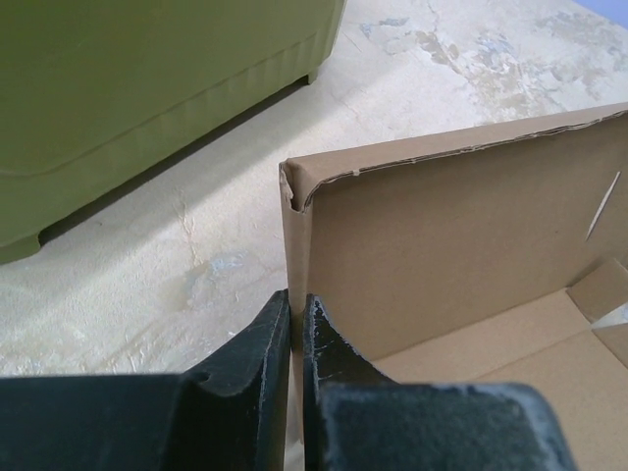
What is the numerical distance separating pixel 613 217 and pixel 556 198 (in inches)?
2.45

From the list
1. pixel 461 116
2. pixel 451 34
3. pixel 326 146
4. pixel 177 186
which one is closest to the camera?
pixel 177 186

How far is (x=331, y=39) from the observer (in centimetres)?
29.8

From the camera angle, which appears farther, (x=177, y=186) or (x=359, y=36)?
(x=359, y=36)

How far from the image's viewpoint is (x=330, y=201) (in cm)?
14.0

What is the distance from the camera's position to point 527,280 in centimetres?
24.3

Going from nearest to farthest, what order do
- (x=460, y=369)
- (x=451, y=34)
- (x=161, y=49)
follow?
(x=161, y=49) → (x=460, y=369) → (x=451, y=34)

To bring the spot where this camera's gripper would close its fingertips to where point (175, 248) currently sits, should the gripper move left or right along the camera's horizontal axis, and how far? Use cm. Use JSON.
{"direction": "left", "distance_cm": 8.0}

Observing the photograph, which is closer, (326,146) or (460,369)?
(460,369)

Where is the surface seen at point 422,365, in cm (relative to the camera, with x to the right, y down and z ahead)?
(5.9, 7.4, 22.2)

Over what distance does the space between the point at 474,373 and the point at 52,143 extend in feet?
0.82

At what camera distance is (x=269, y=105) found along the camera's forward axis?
31.3 centimetres

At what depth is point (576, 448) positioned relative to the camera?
205 mm

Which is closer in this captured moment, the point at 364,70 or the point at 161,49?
the point at 161,49

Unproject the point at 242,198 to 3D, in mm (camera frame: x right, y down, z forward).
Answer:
(-53, -27, 260)

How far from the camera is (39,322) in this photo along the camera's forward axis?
0.20m

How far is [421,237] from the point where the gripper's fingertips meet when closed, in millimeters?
64

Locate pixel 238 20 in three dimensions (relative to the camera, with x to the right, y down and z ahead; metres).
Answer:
(-0.044, -0.117, 0.204)

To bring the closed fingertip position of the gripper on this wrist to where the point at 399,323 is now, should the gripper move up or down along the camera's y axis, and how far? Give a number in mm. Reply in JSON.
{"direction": "down", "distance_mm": 21}

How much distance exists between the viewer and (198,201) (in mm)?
253

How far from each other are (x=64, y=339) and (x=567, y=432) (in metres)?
0.28

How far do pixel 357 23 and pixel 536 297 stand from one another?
321 millimetres

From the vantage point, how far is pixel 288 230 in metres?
0.11

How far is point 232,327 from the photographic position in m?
0.21

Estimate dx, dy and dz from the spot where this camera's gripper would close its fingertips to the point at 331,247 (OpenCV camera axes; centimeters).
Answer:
(1.3, -2.1, 0.5)

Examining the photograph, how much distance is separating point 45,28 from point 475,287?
0.23m

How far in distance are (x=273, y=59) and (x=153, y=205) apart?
0.12 meters
